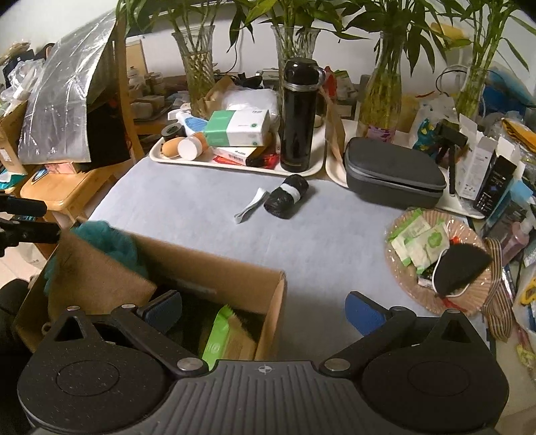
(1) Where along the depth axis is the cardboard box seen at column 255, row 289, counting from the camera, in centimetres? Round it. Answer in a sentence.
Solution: The depth of the cardboard box seen at column 255, row 289 is 22 cm.
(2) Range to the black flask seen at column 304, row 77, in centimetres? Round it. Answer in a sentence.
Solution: Looking through the camera, the black flask seen at column 304, row 77 is about 36 cm away.
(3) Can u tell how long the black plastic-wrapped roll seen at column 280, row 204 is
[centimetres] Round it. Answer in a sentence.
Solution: Taking its longest dimension, the black plastic-wrapped roll seen at column 280, row 204 measures about 9 cm.
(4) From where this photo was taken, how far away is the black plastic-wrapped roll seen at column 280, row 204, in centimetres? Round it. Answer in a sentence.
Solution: Along the camera's viewing axis, the black plastic-wrapped roll seen at column 280, row 204 is 43 cm out.
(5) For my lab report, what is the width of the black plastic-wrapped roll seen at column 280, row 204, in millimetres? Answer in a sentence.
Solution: The span of the black plastic-wrapped roll seen at column 280, row 204 from edge to edge is 44 mm.
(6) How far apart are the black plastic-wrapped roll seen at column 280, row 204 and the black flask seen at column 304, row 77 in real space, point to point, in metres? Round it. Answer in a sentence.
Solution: As the crow flies, the black plastic-wrapped roll seen at column 280, row 204 to the black flask seen at column 304, row 77 is 0.23 m.
